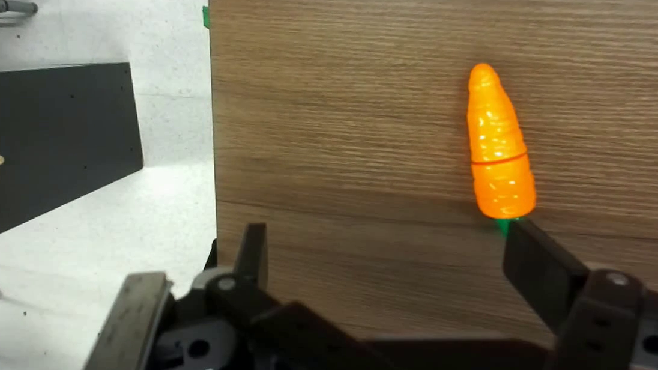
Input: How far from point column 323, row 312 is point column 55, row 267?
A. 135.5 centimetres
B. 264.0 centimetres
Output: A. 135.5 centimetres
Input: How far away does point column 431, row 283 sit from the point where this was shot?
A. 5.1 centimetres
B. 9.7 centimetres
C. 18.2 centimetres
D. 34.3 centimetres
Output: D. 34.3 centimetres
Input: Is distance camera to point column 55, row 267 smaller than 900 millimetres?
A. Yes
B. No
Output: B. No
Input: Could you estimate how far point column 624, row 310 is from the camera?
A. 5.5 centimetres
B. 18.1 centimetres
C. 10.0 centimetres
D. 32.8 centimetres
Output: C. 10.0 centimetres
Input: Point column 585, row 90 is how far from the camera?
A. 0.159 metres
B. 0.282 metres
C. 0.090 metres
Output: B. 0.282 metres
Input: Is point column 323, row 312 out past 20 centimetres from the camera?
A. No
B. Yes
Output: B. Yes
